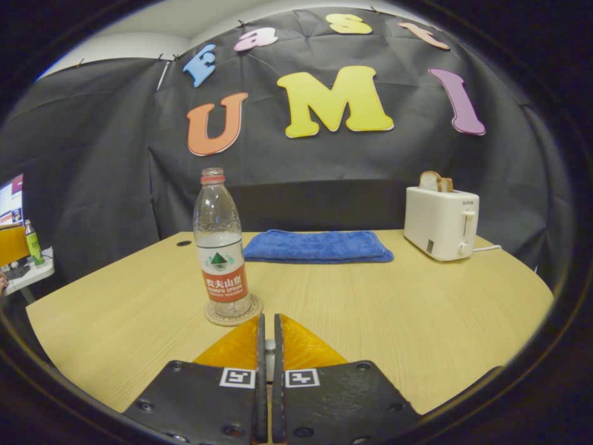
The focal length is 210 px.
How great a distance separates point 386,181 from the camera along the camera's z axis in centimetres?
59.6

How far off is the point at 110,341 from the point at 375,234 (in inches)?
28.71

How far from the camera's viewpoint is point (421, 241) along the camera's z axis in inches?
18.16

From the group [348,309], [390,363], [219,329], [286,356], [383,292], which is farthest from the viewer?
[383,292]

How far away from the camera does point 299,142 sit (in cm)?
65.5

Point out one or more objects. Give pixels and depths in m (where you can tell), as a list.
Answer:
- small white knob (269, 344)
- folded blue towel (317, 246): 0.509 m
- round coaster (233, 315): 0.254 m
- white toaster (440, 223): 0.371 m
- clear water bottle (219, 248)

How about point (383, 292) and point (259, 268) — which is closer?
point (383, 292)

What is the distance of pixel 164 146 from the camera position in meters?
0.750

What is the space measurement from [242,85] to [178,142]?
0.398 metres

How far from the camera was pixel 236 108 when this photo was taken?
671 millimetres

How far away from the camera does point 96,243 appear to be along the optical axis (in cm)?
69.1

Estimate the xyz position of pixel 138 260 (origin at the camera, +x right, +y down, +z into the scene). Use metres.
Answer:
(-0.494, 0.125, 0.496)

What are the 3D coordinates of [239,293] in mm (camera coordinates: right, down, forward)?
(-74, 105, 249)

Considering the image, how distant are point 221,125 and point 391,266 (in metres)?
0.791

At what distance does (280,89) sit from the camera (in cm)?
61.5

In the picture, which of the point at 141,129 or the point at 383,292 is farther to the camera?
the point at 141,129

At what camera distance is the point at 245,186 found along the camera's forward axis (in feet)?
2.456

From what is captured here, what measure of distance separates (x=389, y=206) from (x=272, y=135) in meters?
0.484
